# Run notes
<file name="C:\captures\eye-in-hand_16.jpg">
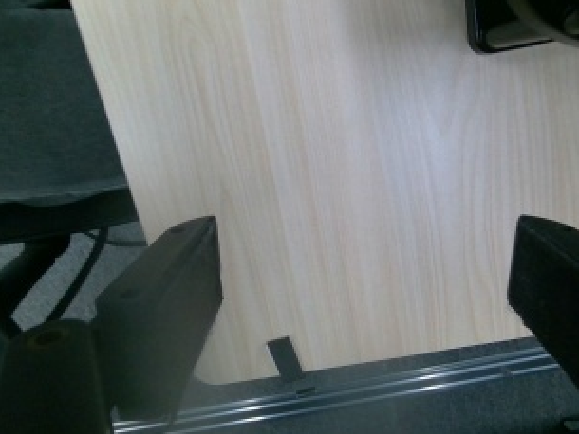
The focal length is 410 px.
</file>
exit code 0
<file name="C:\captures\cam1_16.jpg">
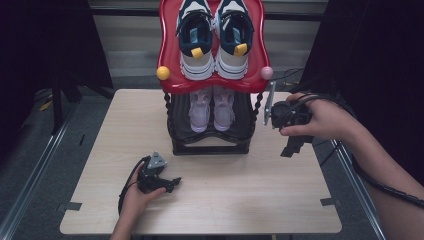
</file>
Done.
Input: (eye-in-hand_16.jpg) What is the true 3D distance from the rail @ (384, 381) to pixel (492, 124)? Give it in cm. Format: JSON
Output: {"estimate_cm": 103.0}
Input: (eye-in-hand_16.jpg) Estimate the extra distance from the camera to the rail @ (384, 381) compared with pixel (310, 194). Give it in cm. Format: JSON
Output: {"estimate_cm": 84.2}
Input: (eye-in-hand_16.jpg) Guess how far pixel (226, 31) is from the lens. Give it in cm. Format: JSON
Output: {"estimate_cm": 28.4}
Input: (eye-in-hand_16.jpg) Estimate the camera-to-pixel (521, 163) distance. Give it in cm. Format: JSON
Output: {"estimate_cm": 29.8}
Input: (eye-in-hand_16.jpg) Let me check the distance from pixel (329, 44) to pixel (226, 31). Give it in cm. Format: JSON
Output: {"estimate_cm": 7.0}
